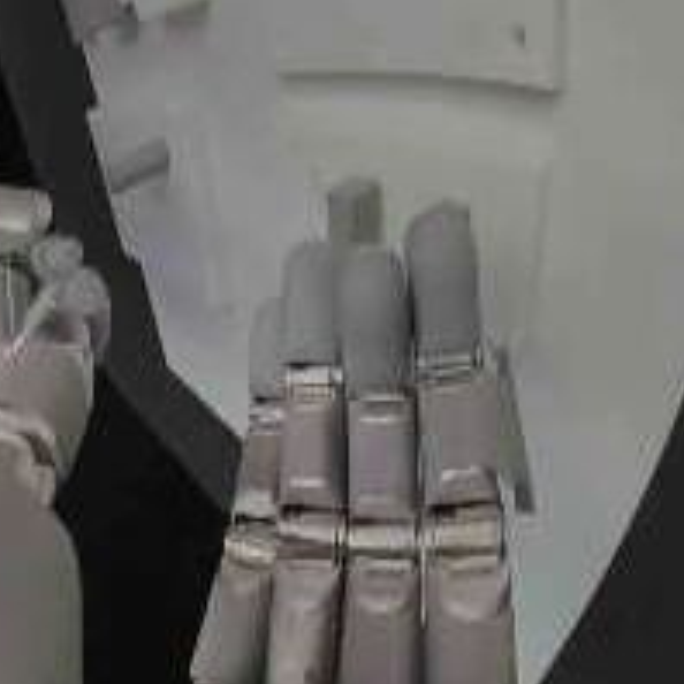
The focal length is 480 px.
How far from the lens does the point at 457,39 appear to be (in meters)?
0.131

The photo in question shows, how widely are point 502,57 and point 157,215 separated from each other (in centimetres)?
26.1

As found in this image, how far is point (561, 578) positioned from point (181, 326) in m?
0.329

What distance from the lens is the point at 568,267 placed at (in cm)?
14.2

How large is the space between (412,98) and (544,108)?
4.6 centimetres

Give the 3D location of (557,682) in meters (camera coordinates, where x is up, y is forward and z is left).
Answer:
(-0.126, 0.204, -0.118)

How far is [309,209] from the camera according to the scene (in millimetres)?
209

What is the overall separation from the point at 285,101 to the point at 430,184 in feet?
0.257

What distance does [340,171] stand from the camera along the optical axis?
0.185m

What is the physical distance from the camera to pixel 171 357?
44.6 centimetres

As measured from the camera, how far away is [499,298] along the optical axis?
0.509 ft

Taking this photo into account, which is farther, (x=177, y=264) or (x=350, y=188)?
(x=177, y=264)

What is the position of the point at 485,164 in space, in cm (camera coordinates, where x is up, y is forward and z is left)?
(4.3, 14.0, -4.5)

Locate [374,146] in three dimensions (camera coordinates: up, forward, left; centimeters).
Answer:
(5.5, 16.6, -1.4)

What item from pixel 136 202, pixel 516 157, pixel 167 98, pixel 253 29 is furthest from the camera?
pixel 136 202

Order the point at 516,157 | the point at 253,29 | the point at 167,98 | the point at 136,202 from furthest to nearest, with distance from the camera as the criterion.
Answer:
the point at 136,202 > the point at 167,98 > the point at 253,29 > the point at 516,157

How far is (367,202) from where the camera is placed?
0.552 ft

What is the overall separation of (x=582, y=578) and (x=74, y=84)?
48.2cm

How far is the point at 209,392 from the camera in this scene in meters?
0.404

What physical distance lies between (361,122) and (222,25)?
86 mm

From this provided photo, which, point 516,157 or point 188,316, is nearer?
point 516,157

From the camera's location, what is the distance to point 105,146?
1.090 feet

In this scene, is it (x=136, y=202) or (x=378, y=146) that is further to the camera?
(x=136, y=202)
